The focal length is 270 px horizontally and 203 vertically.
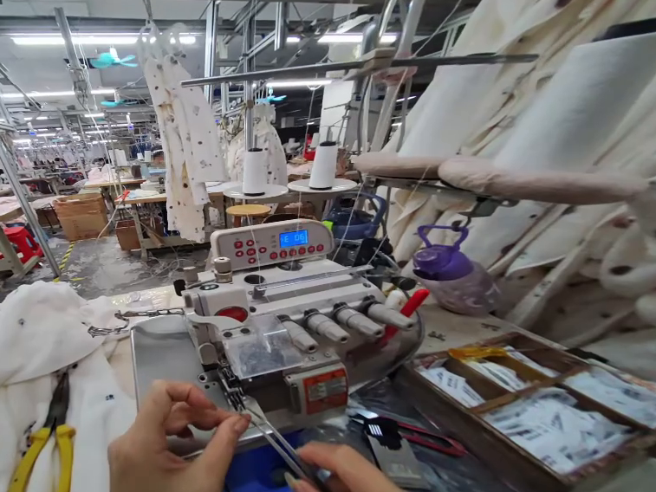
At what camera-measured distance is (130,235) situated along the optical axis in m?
1.858

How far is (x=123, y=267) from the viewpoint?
1.768 metres

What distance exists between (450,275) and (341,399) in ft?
1.043

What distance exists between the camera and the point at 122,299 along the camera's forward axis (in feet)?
1.593

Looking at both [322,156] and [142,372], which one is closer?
[142,372]

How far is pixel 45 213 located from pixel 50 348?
426.9 cm

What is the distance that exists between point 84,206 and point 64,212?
0.324 meters

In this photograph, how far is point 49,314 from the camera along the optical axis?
0.287 meters

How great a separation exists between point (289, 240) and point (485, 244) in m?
0.475

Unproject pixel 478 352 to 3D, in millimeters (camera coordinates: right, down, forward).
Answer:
(172, 181, 474)

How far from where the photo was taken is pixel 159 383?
0.535ft

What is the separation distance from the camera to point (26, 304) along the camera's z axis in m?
0.268

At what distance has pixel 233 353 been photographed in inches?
7.08

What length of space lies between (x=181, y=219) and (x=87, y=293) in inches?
48.48

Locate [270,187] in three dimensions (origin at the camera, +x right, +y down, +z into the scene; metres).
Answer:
(-0.105, -0.158, 0.562)

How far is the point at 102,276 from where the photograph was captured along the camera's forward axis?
1.632m

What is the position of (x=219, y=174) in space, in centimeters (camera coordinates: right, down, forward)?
(-43.0, -41.9, 113.0)

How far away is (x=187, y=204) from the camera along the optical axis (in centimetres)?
121.9

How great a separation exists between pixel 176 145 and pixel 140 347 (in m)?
1.165
